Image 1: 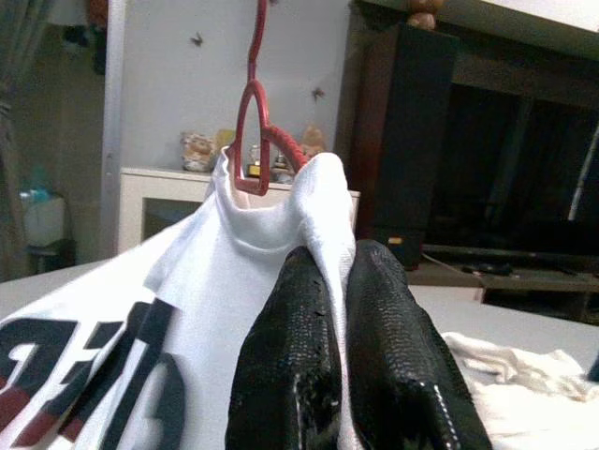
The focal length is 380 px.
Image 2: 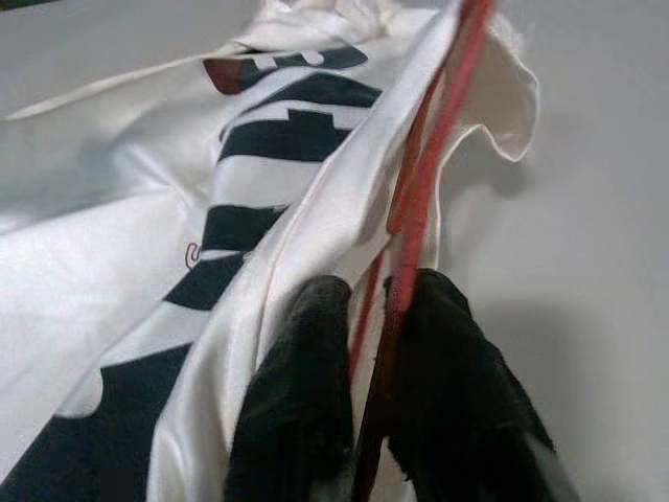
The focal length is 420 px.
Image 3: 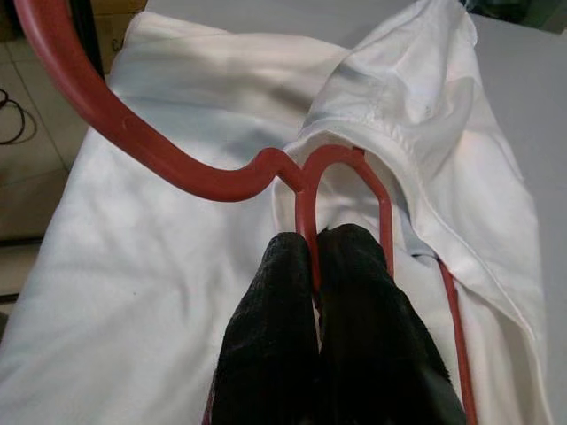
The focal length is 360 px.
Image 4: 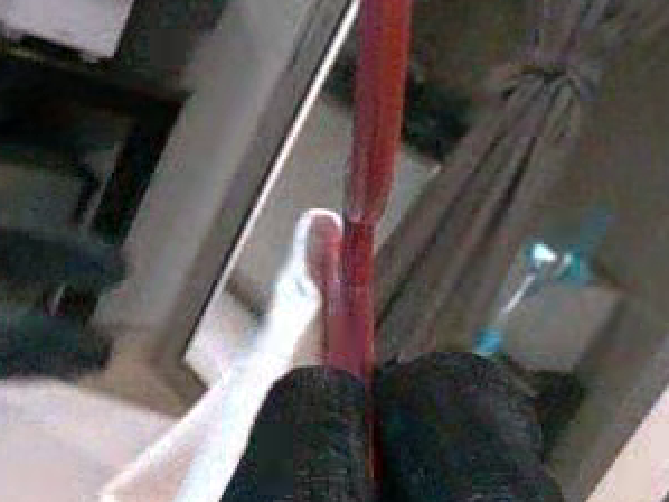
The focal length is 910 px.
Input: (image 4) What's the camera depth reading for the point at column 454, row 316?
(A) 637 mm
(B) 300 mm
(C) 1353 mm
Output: C
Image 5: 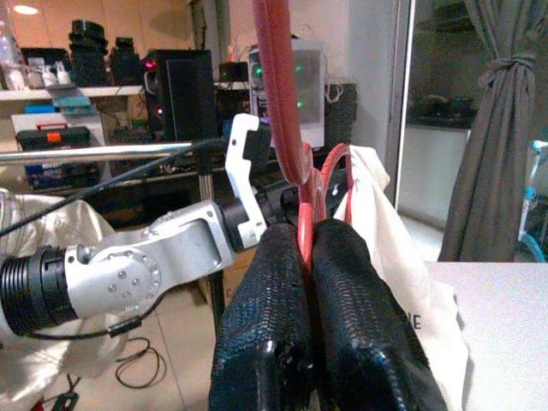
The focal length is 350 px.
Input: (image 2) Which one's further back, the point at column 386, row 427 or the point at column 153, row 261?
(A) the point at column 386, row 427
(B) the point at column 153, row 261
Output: B
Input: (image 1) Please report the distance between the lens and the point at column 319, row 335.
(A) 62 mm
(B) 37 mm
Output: A
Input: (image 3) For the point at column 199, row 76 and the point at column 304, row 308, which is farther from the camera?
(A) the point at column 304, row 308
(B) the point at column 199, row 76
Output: B
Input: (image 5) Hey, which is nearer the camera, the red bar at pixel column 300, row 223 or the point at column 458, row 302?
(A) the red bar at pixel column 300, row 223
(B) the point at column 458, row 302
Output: A
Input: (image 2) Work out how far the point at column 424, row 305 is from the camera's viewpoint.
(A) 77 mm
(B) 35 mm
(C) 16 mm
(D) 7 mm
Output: A
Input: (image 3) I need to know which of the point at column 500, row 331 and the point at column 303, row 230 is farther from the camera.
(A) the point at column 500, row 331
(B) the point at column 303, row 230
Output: A
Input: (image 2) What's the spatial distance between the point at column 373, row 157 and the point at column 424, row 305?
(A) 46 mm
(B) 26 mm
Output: A
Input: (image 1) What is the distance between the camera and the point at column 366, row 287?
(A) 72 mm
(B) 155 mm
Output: A
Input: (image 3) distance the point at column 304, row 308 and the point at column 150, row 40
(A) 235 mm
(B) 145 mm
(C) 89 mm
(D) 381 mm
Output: A
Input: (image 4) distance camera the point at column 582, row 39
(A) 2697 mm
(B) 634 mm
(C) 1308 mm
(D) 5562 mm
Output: C
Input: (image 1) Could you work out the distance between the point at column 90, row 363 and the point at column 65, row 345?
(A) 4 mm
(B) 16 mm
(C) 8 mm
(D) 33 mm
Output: D
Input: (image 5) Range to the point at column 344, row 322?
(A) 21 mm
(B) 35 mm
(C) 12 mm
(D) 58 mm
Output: D
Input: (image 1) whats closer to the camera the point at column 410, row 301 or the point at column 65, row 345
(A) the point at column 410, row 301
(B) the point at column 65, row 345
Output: A
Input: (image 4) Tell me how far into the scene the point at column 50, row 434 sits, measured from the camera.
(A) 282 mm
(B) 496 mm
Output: B
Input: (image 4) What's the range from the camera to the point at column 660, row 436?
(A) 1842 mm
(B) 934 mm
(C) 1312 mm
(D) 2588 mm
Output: B
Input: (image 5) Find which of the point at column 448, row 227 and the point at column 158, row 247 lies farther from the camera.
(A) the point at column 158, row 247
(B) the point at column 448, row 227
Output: B
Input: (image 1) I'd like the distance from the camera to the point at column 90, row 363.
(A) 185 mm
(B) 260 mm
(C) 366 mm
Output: B
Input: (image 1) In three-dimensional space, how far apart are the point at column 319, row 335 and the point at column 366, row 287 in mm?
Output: 15 mm
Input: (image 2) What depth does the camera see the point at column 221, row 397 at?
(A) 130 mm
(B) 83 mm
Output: B
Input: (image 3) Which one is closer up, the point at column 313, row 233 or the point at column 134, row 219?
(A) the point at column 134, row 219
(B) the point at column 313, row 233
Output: B
